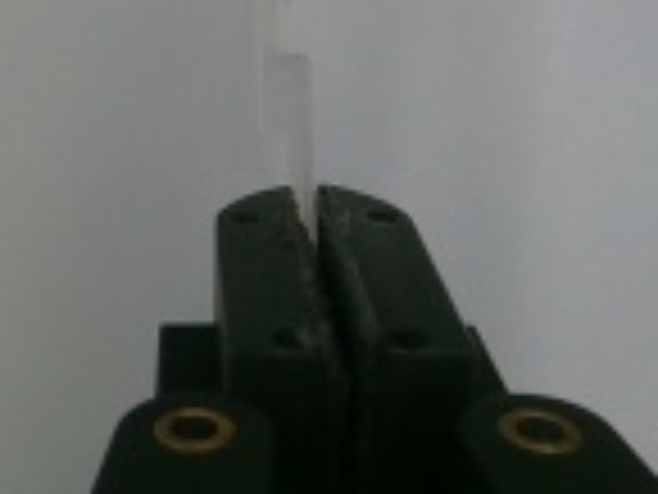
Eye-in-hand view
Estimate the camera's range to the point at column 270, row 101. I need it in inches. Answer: 6.9 inches.
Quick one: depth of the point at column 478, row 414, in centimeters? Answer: 7.7 centimeters.
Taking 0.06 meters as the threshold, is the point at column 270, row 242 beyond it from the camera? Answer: Yes.
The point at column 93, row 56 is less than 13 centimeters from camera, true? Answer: No.
